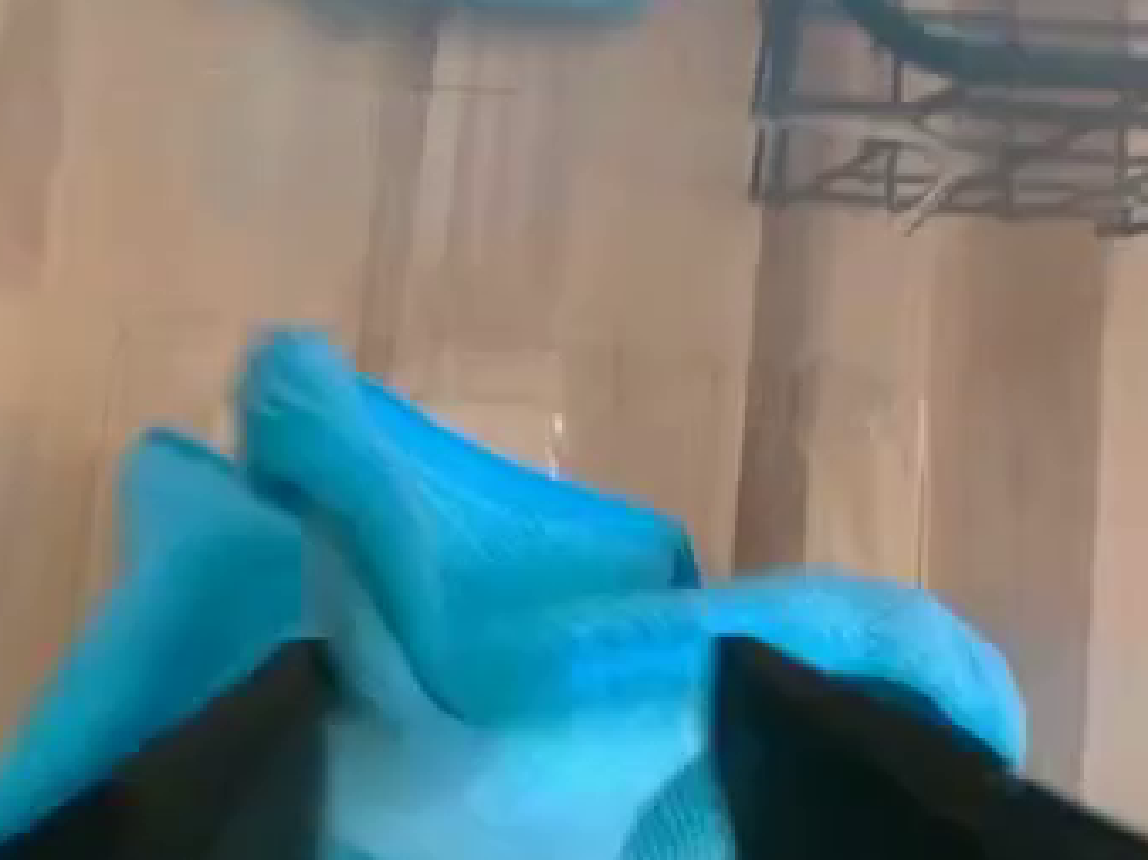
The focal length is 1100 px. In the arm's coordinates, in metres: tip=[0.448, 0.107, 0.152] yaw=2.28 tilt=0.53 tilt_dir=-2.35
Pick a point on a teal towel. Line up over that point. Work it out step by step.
Teal towel: at (557, 651)
Spot straight below the gripper: (536, 679)
Error right in the picture ~ 0.003 m
Error up in the picture ~ 0.003 m
Picture right, in the arm's axes = (cos(yaw), sin(yaw)) = (cos(2.28), sin(2.28)) = (-0.651, 0.759)
Picture up, in the arm's axes = (-sin(yaw), cos(yaw)) = (-0.759, -0.651)
Move = error right * picture right + error up * picture up = 0.003 * (-0.651, 0.759) + 0.003 * (-0.759, -0.651) = (-0.004, 0.000) m
Goal = tip + move = (0.448, 0.107) + (-0.004, 0.000) = (0.444, 0.107) m
Length of the move = sqrt((-0.004)**2 + 0.000**2) = 0.004 m
Lined up before moving (within 0.02 m)? 0.004 < 0.02, so yes
